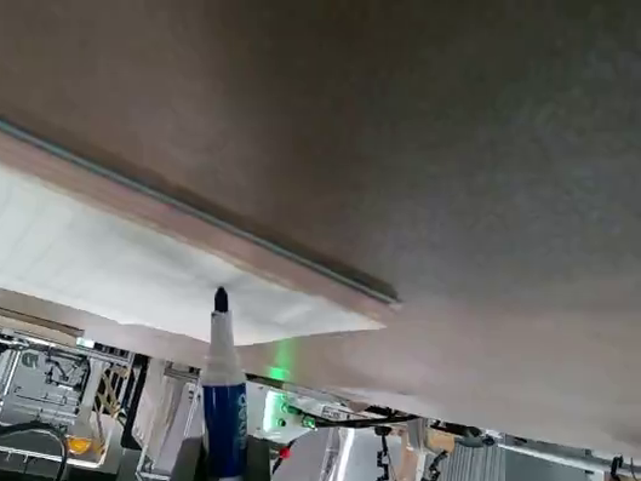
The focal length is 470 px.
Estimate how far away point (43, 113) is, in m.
0.086
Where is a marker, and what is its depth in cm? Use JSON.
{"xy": [222, 378], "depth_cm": 14.1}
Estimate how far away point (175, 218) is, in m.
0.113
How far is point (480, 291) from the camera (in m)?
0.125
